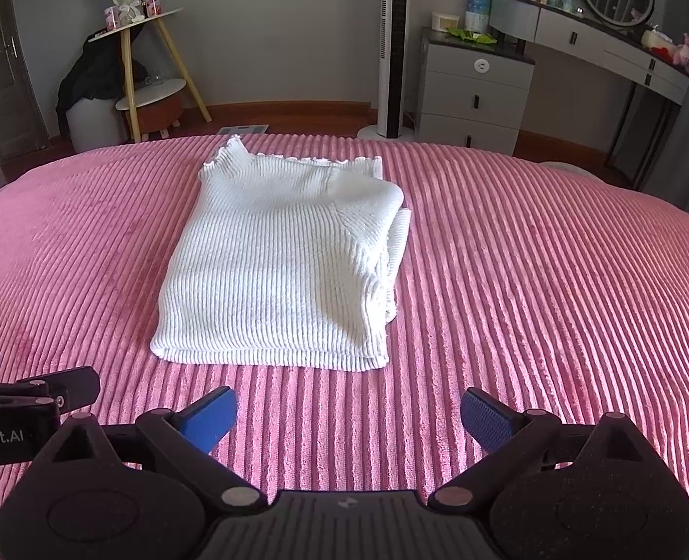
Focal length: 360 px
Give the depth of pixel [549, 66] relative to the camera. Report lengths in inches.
Close to 48.7in.
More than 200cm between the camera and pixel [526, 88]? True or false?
false
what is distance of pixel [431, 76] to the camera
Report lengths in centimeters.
109.9cm or so.
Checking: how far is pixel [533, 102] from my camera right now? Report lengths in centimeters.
Maybe 139.8cm.
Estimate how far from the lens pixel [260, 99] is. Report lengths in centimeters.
Close to 168.0cm.
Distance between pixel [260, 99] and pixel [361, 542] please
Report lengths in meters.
It's about 1.952m.
